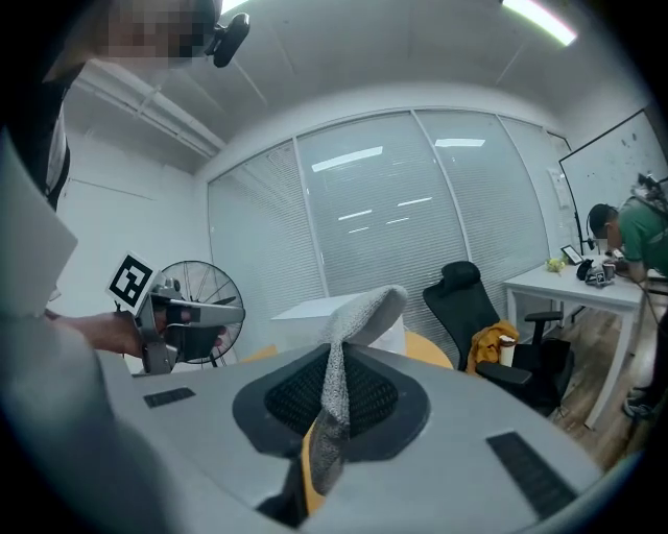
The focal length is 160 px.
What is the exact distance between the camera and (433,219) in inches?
39.43

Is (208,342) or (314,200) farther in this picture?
(314,200)

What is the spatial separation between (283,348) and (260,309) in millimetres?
851

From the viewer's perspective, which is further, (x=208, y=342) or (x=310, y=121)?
(x=310, y=121)

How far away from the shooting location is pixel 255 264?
4.094 ft

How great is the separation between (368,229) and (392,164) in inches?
22.24

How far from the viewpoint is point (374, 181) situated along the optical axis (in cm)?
107.3

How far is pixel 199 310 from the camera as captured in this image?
161 millimetres

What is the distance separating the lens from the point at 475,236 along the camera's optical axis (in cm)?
94.0

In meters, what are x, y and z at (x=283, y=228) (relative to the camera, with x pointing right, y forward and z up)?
(-0.410, 1.200, 0.299)

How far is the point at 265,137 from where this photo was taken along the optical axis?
1208mm

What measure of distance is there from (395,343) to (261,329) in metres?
1.214

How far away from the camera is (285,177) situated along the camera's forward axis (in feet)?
3.917

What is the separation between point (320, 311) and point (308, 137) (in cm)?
146.0

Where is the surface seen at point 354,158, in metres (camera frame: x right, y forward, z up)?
(0.152, 1.096, 0.857)

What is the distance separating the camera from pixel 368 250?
108.8 cm

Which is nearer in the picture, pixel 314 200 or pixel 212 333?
pixel 212 333
